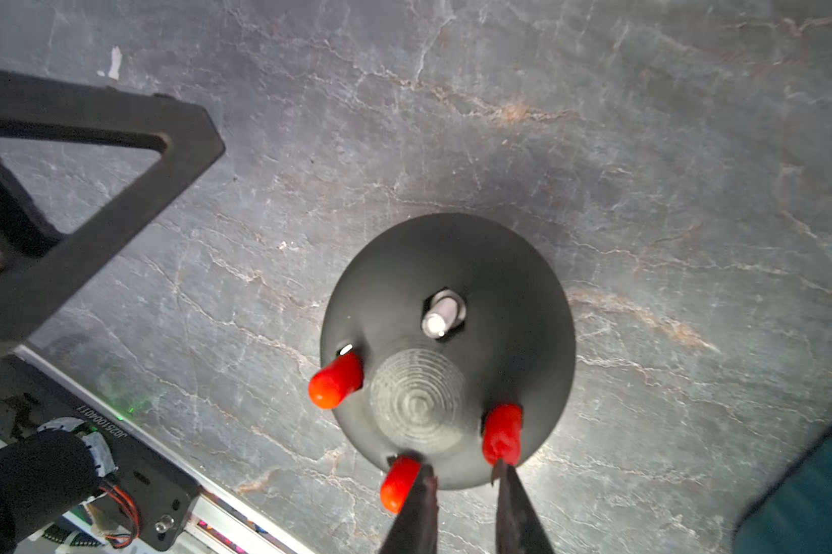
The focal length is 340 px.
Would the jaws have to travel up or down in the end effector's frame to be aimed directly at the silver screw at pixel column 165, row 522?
down
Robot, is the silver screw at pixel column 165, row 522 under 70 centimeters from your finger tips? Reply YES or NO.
YES
